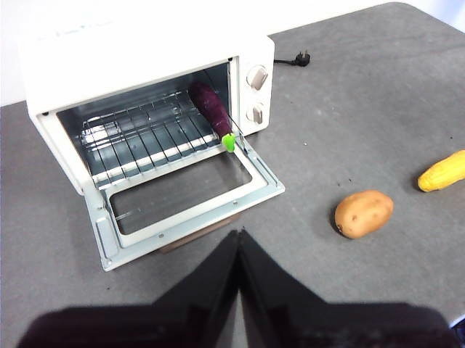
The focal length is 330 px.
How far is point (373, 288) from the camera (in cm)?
47.1
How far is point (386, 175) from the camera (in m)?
0.60
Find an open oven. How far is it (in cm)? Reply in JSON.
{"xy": [144, 43], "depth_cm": 51.0}
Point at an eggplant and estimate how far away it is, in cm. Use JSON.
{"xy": [211, 109], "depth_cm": 55.0}
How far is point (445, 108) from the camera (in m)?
0.72
